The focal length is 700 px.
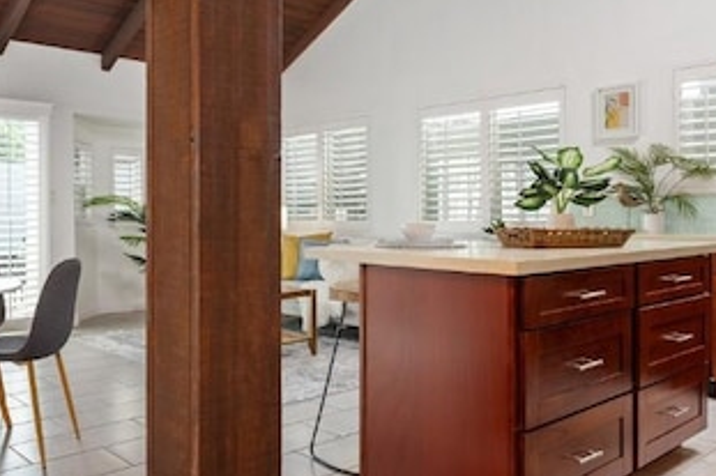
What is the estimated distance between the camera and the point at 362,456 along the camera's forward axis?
257 centimetres

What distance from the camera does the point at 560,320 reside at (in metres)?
2.26

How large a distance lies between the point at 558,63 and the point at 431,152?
51.0 inches

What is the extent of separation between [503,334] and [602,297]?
1.76ft

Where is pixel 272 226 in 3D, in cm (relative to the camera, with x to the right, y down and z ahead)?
(-23, -3, 185)

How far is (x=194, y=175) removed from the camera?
1653 mm

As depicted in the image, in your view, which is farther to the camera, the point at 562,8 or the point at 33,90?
the point at 33,90

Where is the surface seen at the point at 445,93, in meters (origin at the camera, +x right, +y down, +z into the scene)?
(0.71, -1.22, 5.88)

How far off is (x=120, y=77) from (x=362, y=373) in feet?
17.3

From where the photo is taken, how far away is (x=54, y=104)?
20.4ft

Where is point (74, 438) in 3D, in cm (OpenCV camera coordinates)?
(-133, 94, 322)

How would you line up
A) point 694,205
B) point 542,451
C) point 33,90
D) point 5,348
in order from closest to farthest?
point 542,451 → point 5,348 → point 694,205 → point 33,90

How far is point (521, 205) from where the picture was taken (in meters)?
2.76

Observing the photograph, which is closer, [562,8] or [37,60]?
[562,8]

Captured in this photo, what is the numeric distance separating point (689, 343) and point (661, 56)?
241 cm

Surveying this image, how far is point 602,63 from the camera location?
4.95 meters

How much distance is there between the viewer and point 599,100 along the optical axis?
4.96m

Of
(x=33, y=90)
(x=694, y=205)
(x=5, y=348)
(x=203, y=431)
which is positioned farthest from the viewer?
(x=33, y=90)

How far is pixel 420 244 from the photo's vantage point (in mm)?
2666

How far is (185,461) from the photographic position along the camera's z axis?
1726 mm

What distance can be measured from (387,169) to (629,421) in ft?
13.1

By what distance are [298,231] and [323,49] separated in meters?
2.16

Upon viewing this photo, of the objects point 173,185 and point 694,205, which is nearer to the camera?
point 173,185
